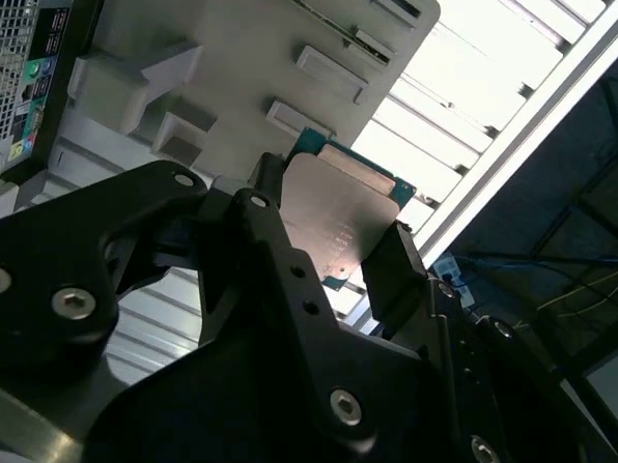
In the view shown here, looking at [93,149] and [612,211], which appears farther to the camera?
[612,211]

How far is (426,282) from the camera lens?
0.122 meters

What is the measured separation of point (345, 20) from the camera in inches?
11.74

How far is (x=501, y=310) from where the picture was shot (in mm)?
1437

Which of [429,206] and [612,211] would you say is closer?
[429,206]

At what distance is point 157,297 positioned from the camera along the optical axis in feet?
1.440

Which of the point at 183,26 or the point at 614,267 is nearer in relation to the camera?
the point at 183,26

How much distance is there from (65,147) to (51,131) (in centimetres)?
2.6

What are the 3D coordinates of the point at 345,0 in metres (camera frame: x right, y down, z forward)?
(0.027, -0.167, 0.292)

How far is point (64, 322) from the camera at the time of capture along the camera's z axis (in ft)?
0.188

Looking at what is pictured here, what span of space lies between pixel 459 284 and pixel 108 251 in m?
1.406

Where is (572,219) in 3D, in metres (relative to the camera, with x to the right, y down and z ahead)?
(0.818, -0.039, 1.268)

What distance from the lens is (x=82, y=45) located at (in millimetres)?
302

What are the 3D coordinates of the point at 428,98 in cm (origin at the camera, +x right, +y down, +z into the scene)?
(9.8, -10.8, 33.3)

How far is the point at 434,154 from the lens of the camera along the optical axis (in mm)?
357

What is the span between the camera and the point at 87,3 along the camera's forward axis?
0.944 feet

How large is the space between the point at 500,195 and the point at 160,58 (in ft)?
3.914

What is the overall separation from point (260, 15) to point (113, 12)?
0.359 feet

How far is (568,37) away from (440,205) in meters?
0.162

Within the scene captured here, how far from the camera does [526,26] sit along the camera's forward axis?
0.307m

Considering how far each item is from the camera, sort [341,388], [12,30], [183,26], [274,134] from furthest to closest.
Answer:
[274,134] → [183,26] → [12,30] → [341,388]

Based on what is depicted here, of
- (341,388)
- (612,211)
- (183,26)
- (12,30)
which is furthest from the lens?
(612,211)

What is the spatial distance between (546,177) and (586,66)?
3.309 ft
